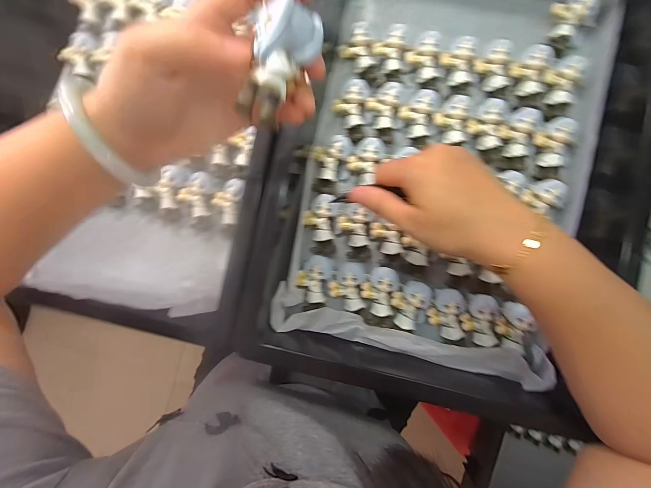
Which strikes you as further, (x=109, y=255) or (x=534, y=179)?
(x=109, y=255)

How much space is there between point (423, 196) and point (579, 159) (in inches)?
8.81

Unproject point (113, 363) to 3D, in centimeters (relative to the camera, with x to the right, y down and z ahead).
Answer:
(-84.7, 47.9, 122.6)

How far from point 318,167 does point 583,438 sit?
0.324 m

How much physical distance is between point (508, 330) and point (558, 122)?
21.6 centimetres

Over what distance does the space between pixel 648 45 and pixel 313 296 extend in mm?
418

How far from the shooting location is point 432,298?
1.041 feet

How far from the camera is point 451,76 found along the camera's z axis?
13.07 inches

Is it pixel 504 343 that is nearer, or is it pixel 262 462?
pixel 262 462

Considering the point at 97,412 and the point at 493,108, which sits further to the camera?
the point at 97,412

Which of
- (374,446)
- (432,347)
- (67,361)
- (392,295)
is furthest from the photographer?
(67,361)

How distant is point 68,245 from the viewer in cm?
35.6

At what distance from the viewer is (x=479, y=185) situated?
192 millimetres

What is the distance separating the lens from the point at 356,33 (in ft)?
1.085

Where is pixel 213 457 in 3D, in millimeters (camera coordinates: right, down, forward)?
(-76, 146, 207)

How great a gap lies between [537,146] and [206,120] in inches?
12.98

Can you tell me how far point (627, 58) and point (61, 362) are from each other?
5.334ft

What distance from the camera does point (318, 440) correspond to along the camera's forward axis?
0.801ft

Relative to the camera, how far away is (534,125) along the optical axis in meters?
0.308

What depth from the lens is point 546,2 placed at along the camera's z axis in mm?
323

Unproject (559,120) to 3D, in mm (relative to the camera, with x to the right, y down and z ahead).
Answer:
(238, -125, 309)

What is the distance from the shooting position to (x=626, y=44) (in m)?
0.320

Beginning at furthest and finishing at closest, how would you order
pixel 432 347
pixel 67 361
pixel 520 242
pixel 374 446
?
pixel 67 361 → pixel 432 347 → pixel 374 446 → pixel 520 242
